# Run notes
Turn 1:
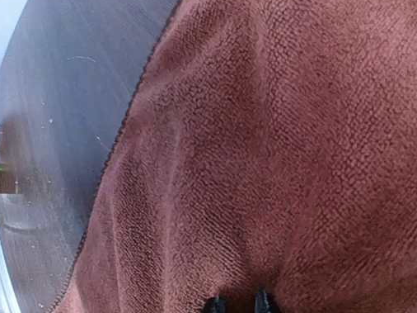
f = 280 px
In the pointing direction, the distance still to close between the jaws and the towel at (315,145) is 1.9 centimeters.
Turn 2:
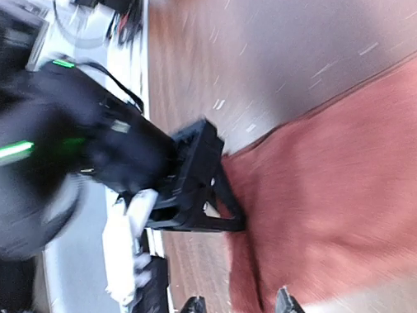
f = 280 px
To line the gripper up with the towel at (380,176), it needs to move 11.0 centimeters right.
